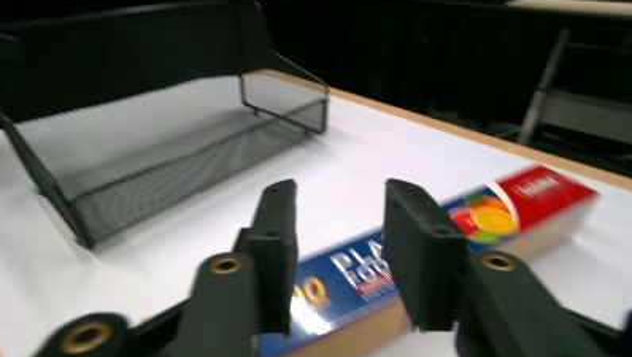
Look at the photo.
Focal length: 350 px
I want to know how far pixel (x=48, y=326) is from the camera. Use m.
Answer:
I'd say 0.234 metres.
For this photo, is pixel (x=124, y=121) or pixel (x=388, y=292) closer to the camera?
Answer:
It's pixel (x=388, y=292).
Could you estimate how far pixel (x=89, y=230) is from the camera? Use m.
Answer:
That's 0.274 metres.
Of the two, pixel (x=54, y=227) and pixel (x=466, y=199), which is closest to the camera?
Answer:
Pixel (x=466, y=199) is the nearer one.
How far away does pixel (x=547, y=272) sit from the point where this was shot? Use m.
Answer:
0.287 metres, roughly.
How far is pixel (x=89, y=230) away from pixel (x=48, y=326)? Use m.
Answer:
My estimate is 0.073 metres.
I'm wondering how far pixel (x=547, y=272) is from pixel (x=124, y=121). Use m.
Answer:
Around 0.556 metres.
